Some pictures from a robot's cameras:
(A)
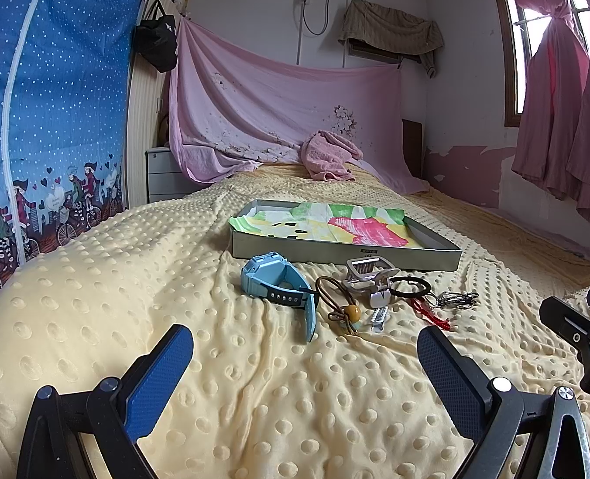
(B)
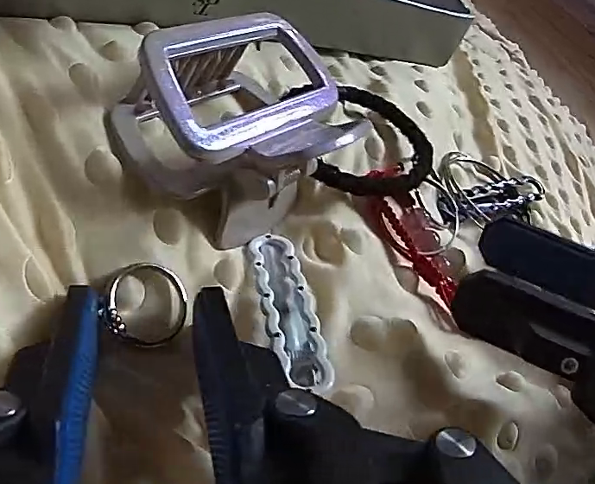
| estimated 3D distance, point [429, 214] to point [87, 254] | 11.8 centimeters |
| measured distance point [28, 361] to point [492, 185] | 18.5 centimeters |
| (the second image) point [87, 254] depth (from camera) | 11.1 centimeters |
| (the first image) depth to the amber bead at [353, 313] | 24.3 centimeters |
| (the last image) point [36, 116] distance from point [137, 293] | 5.1 centimeters |
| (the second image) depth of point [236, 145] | 11.9 centimeters |
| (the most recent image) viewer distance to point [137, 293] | 11.5 centimeters |
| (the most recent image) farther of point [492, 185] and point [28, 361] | Point [492, 185] |
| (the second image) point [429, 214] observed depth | 18.3 centimeters |
